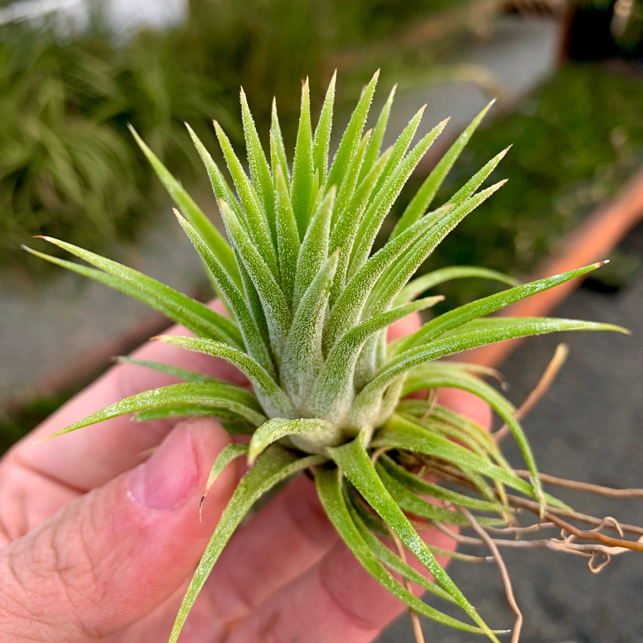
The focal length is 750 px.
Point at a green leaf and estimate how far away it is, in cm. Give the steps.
Pixel: (467, 344)
Endpoints: (363, 389), (623, 329)
Span in the image = sqrt((623 - 363)**2 + (389 - 329)**2) = 267 px
Physical span ~ 3.4 cm
Depth = focal length * physical span / span in the image = 750 * 3.4 / 267 = 9.6 cm
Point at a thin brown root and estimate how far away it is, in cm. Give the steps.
Pixel: (535, 544)
Endpoints: (435, 527), (630, 550)
Span in the image = sqrt((630 - 435)**2 + (550 - 527)**2) = 196 px
Physical span ~ 2.9 cm
Depth = focal length * physical span / span in the image = 750 * 2.9 / 196 = 11.1 cm
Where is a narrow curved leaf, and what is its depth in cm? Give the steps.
Pixel: (178, 396)
Endpoints: (49, 436), (253, 396)
Span in the image = sqrt((253 - 49)**2 + (436 - 396)**2) = 208 px
Physical span ~ 2.9 cm
Depth = focal length * physical span / span in the image = 750 * 2.9 / 208 = 10.5 cm
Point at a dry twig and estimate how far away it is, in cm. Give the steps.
Pixel: (539, 389)
Endpoints: (498, 441), (568, 346)
Span in the image = sqrt((568 - 498)**2 + (441 - 346)**2) = 118 px
Physical span ~ 2.2 cm
Depth = focal length * physical span / span in the image = 750 * 2.2 / 118 = 14.0 cm
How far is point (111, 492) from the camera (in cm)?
11.3
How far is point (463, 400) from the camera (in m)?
0.147
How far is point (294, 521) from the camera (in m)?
0.157
